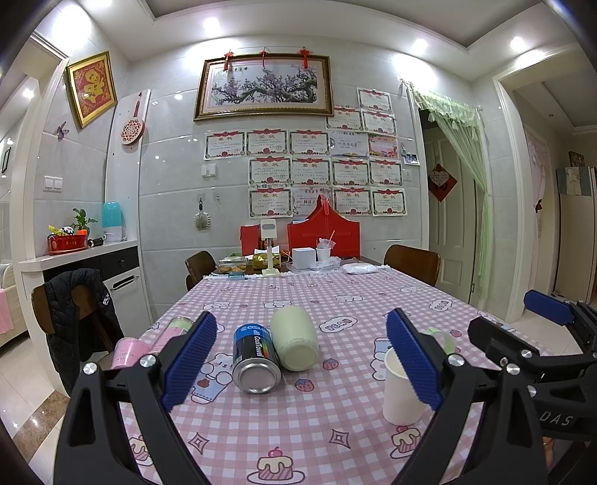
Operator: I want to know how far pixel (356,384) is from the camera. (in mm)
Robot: about 284 millimetres
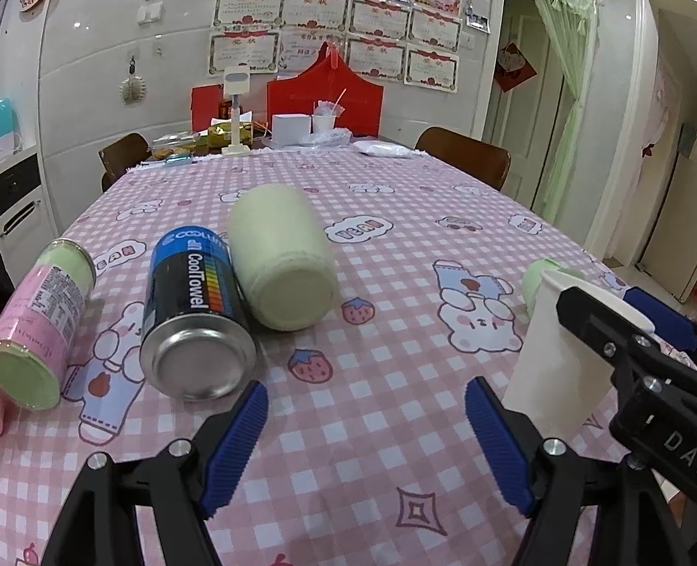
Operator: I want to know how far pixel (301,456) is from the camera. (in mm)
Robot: about 143 millimetres
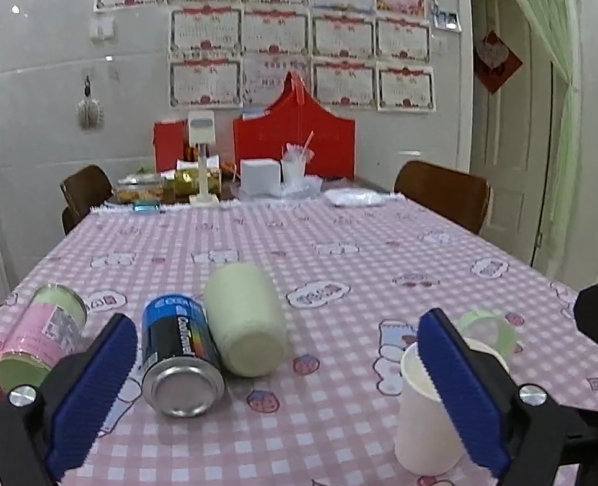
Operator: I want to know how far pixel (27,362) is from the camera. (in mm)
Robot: about 239 millimetres
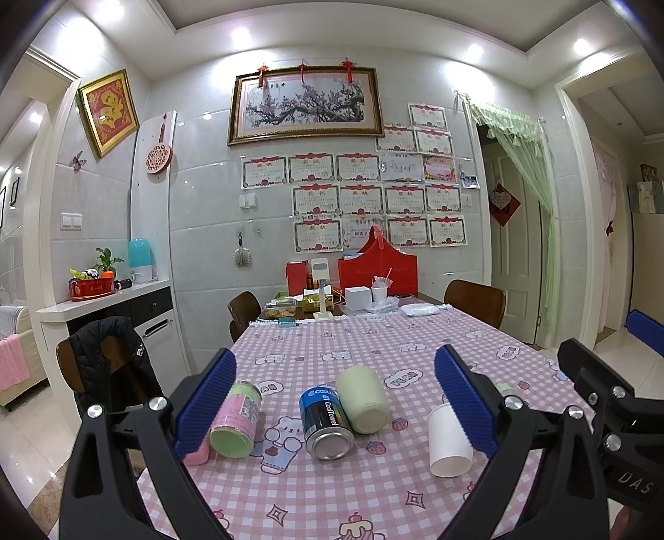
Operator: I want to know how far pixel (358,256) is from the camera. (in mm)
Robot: about 1283 millimetres
